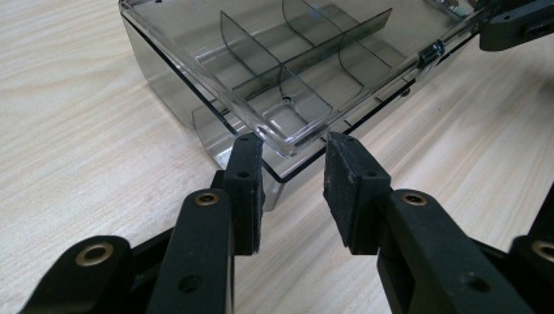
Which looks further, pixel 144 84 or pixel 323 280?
pixel 144 84

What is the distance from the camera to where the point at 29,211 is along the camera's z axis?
130 mm

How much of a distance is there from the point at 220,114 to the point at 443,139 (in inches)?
6.35

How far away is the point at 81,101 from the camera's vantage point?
0.540 feet

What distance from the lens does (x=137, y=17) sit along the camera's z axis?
13.3 cm

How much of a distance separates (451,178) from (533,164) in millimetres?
71

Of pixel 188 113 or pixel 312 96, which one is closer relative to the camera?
pixel 188 113

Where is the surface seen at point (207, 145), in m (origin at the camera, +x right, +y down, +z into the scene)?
(-0.037, -0.006, 0.151)

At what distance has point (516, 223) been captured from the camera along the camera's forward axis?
0.169m

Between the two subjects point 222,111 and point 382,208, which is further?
point 222,111

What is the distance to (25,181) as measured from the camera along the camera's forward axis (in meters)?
0.137

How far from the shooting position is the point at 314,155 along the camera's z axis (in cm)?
10.6

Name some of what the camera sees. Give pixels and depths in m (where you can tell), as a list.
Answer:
- box (281, 59)
- small metal latch (431, 52): 0.157 m

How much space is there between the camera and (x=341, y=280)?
0.448 ft

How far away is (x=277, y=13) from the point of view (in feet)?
0.711

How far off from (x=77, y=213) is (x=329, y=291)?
0.408 ft

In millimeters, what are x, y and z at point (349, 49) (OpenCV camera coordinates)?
(54, -81, 211)
